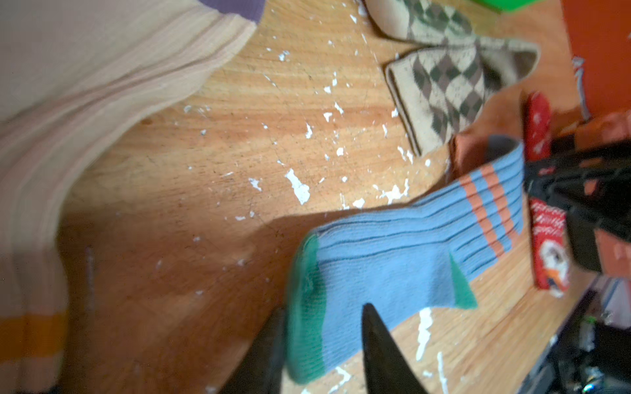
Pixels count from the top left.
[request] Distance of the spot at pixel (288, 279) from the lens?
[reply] 0.118 meters.
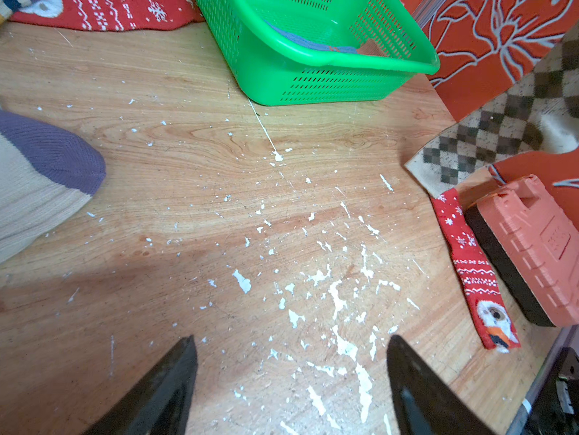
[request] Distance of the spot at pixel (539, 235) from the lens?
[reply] 0.380 meters.
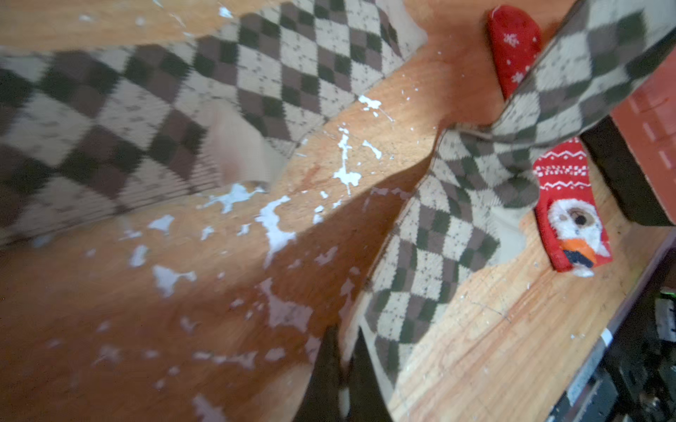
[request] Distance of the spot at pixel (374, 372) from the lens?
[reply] 0.070 meters.
